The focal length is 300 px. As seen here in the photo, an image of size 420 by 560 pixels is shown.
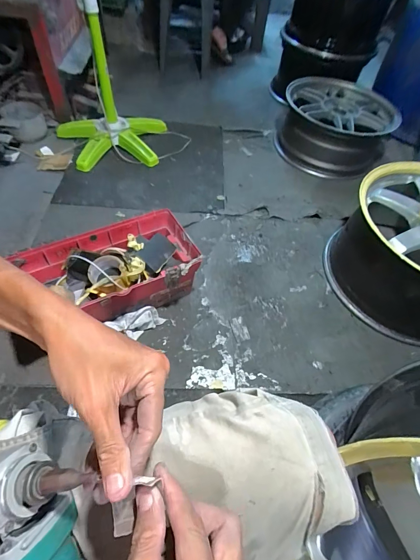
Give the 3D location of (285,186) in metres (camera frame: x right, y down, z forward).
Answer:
(0.296, -0.367, 1.199)

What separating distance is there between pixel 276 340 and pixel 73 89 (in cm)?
151.8

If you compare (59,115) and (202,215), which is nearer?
(202,215)

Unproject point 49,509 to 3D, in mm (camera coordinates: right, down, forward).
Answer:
(-133, 189, 251)

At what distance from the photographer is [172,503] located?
201 mm

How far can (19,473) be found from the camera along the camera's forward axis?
0.789ft

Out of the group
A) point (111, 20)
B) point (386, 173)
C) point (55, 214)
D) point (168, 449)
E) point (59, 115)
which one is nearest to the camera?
point (168, 449)

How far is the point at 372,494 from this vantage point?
2.110 feet

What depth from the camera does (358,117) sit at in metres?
1.19

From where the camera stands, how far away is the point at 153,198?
1.08m

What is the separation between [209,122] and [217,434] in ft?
5.51

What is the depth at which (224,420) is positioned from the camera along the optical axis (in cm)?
28.1

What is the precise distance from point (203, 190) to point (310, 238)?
43.6cm

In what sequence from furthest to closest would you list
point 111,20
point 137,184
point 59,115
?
1. point 111,20
2. point 59,115
3. point 137,184

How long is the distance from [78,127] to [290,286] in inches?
42.41

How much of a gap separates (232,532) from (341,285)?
0.83 meters

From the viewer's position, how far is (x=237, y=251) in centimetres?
99.7

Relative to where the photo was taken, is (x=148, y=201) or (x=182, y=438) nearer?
(x=182, y=438)

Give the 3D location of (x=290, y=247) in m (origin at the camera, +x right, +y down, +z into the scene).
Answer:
(0.272, -0.109, 1.029)

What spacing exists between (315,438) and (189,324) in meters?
0.58

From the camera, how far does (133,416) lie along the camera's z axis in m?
0.26

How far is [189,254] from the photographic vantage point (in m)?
0.80

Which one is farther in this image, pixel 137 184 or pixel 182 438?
pixel 137 184
